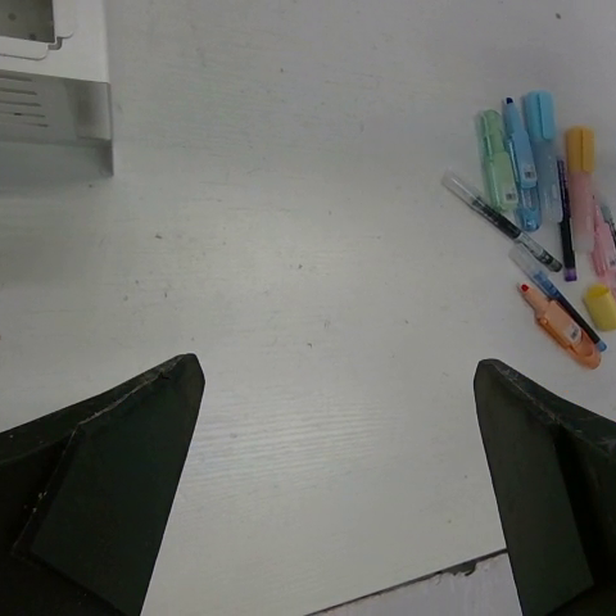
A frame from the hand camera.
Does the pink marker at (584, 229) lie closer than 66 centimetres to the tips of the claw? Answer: Yes.
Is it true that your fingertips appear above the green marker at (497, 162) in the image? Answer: No.
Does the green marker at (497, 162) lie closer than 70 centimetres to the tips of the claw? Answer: Yes.
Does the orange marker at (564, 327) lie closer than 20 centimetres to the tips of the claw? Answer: No.
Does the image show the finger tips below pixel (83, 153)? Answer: Yes.
